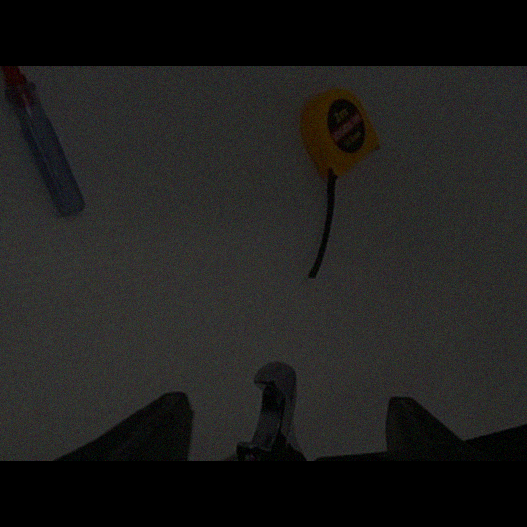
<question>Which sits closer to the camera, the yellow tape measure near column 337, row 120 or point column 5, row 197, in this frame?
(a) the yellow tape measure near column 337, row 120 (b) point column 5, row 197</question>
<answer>b</answer>
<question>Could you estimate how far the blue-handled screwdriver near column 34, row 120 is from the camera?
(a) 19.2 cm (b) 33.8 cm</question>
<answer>b</answer>
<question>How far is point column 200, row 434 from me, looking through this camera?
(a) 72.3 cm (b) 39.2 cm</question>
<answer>b</answer>
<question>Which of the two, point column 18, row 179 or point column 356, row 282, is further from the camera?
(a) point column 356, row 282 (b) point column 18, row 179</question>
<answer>a</answer>
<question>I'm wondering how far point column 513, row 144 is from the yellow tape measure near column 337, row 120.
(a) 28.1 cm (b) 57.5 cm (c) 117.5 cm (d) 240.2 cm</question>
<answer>a</answer>
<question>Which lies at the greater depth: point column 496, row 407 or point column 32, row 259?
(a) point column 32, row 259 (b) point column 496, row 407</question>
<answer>b</answer>
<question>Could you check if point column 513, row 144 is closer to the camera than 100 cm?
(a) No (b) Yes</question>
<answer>b</answer>
